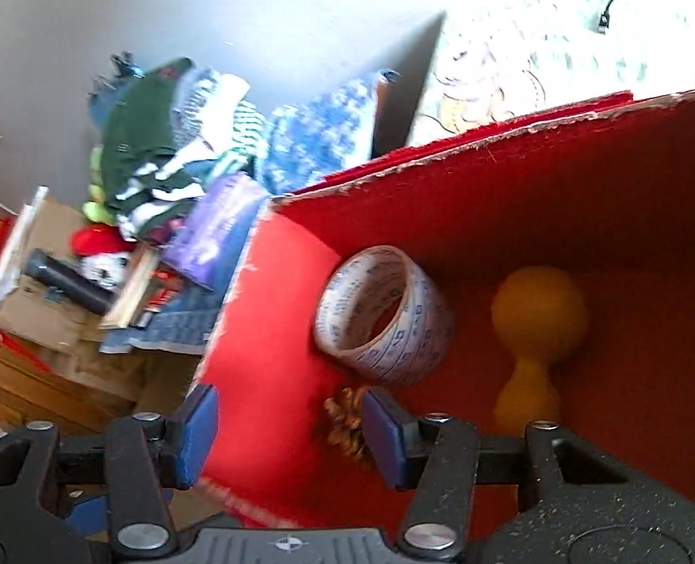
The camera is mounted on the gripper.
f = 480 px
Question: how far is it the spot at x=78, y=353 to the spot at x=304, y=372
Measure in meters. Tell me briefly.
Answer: Close to 1.015 m.

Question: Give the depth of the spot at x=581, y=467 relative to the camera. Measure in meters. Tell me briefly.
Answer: It's roughly 0.077 m from the lens.

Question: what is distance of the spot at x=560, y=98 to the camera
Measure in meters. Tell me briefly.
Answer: 0.374 m.

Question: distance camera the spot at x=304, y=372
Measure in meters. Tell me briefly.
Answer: 0.341 m, roughly.

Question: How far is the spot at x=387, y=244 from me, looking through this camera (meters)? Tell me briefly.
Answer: 0.335 m.

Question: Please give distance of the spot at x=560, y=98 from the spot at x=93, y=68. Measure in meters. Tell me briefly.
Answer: They're about 0.955 m apart.

